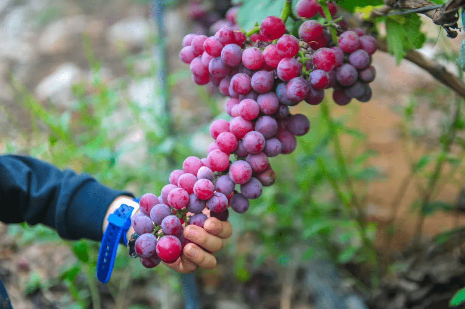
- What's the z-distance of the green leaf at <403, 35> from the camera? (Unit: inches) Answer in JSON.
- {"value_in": 19.0}
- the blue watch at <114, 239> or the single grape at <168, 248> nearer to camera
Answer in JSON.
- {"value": "single grape"}
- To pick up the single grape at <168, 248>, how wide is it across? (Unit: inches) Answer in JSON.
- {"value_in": 0.9}
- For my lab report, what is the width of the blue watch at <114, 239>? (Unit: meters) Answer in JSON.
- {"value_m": 0.022}
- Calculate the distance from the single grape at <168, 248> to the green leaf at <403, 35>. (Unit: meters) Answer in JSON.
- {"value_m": 0.287}
